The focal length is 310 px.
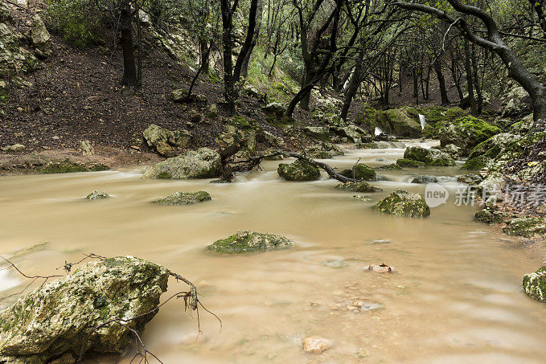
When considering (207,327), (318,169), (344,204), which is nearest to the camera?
(207,327)

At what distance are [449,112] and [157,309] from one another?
2624 centimetres

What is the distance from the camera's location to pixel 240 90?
19698mm

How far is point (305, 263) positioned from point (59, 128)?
38.7ft

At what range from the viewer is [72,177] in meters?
9.14

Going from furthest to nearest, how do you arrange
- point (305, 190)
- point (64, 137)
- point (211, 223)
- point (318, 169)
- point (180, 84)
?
point (180, 84) > point (64, 137) > point (318, 169) > point (305, 190) > point (211, 223)

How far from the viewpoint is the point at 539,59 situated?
16.3 metres

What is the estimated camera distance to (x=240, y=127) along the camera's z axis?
563 inches

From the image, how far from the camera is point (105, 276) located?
6.02 ft

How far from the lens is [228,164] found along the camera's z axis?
8.91 metres

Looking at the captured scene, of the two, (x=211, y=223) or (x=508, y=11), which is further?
(x=508, y=11)

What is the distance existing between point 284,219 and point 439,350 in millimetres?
3377

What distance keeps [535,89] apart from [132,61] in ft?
48.0

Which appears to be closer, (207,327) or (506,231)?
(207,327)

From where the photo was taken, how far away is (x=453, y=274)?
102 inches

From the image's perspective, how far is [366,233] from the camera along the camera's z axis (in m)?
3.92

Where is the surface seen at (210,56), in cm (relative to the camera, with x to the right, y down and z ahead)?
(-450, -902, 2259)

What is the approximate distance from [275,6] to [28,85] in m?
18.3

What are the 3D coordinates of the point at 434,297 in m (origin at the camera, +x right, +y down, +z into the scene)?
(1.20, 0.86, 2.19)

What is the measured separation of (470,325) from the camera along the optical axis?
1.85 m

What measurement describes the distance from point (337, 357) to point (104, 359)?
1.31 meters

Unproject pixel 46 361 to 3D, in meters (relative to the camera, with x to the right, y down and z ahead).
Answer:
(-1.21, 0.96, 1.63)

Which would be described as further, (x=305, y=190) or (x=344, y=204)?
(x=305, y=190)
